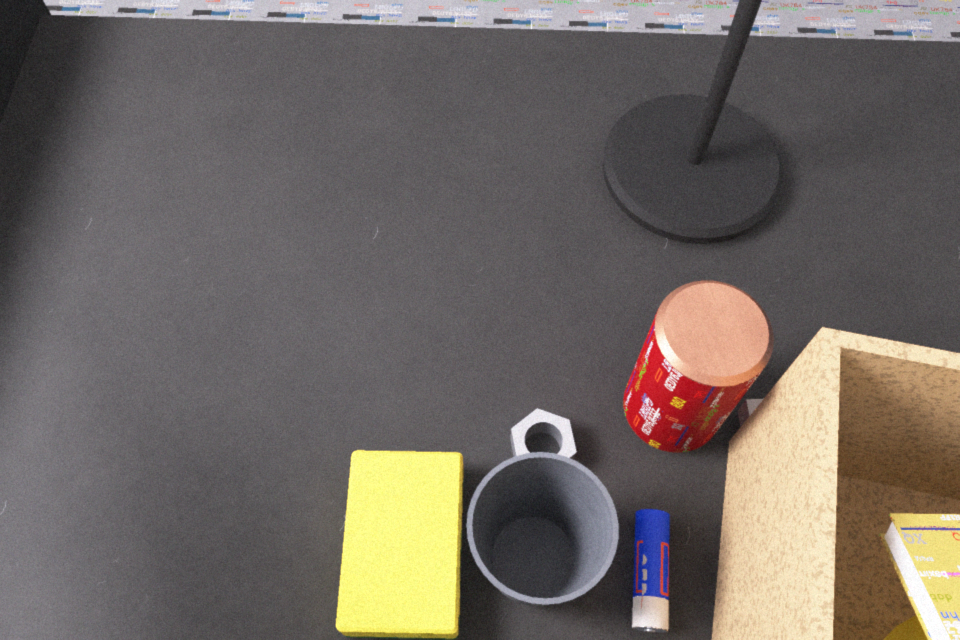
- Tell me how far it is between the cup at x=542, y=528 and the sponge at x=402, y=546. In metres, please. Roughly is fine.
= 0.09
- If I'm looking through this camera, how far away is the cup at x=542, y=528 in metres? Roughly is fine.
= 0.53
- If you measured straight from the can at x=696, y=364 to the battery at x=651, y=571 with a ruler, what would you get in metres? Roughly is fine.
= 0.14
